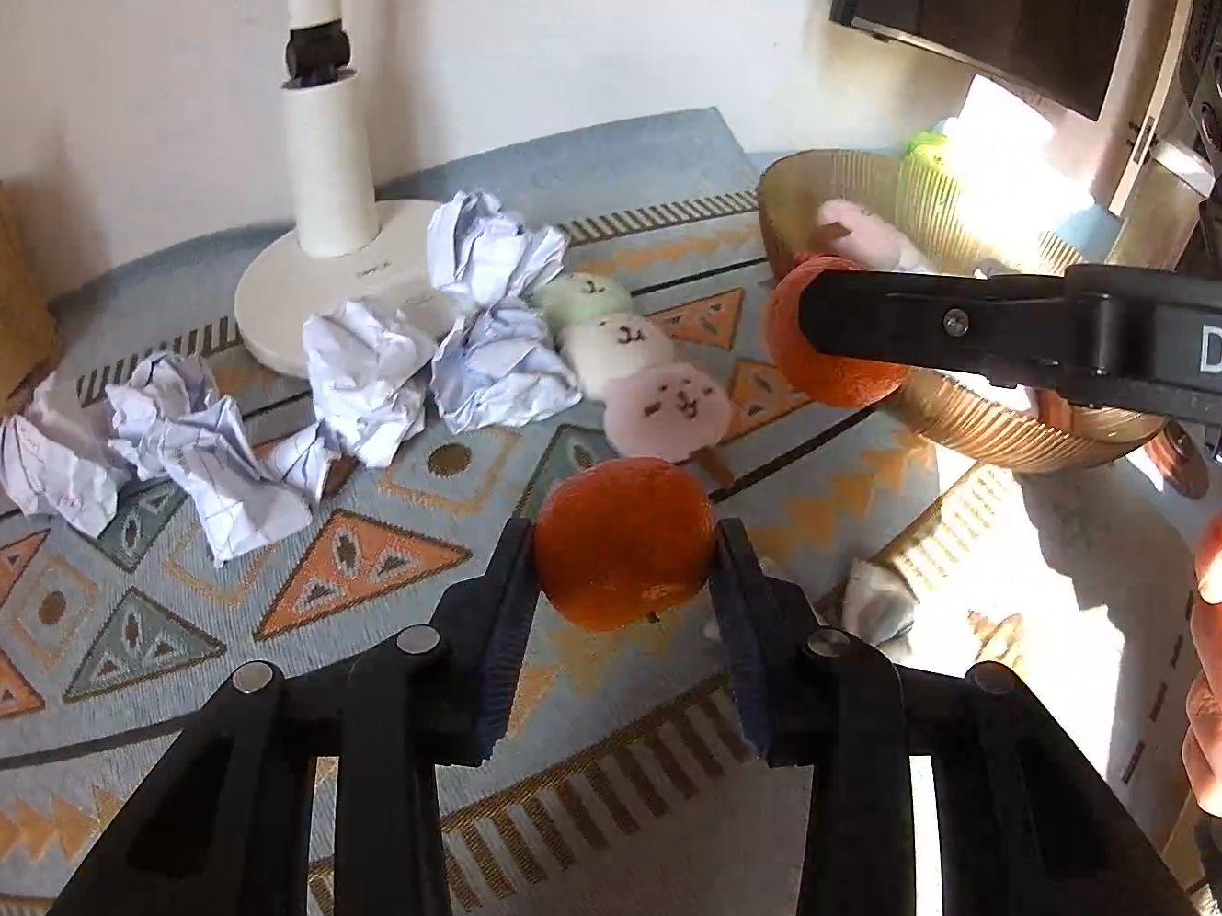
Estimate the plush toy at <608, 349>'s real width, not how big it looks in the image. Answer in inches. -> 1.6 inches
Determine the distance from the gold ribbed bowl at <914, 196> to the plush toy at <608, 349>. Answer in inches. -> 10.8 inches
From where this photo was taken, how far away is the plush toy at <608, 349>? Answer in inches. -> 9.1 inches
